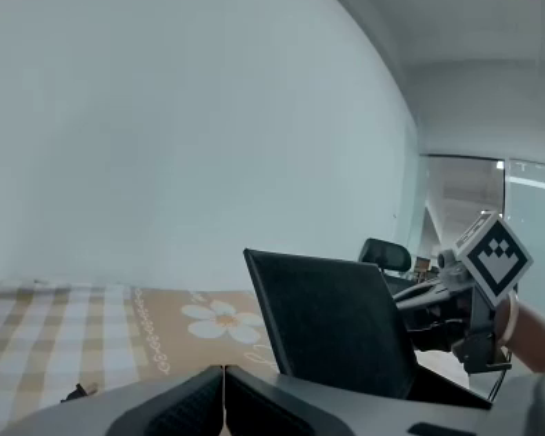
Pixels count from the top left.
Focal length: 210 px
> Guess how far the point at (197, 359) is from the lens.
Depth: 234 millimeters.
> Guess how far the point at (104, 366) is from the lens.
Depth: 154 millimeters.
> Guess how far the point at (329, 233) is from the lens.
Depth: 945 millimeters.
